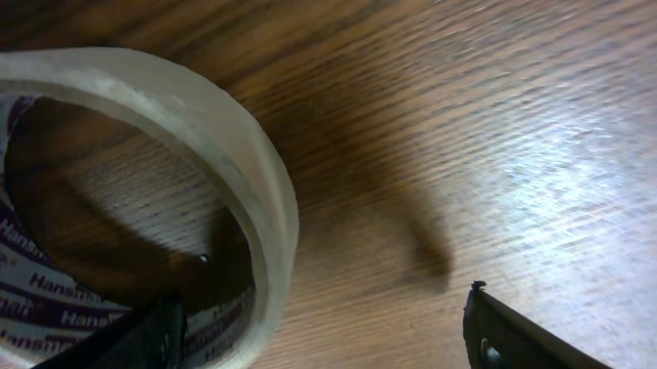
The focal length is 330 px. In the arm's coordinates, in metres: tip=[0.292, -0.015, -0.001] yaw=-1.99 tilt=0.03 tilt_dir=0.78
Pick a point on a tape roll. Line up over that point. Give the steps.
Tape roll: at (117, 81)
Where the gripper would land: (326, 280)
Gap right in the image ≈ -0.038 m
Gap up in the image ≈ 0.063 m
Image right, in the arm's axes = (cos(yaw), sin(yaw)) = (cos(-1.99), sin(-1.99)) = (-0.407, -0.913)
Image up, in the arm's axes = (-sin(yaw), cos(yaw)) = (0.913, -0.407)
Move = gap right * image right + gap up * image up = -0.038 * (-0.407, -0.913) + 0.063 * (0.913, -0.407) = (0.073, 0.009) m
Goal = tip + move = (0.292, -0.015) + (0.073, 0.009) = (0.365, -0.006) m
Distance to move = sqrt(0.073^2 + 0.009^2) = 0.074 m
Lined up already (within 0.02 m)? 0.074 >= 0.02, so no
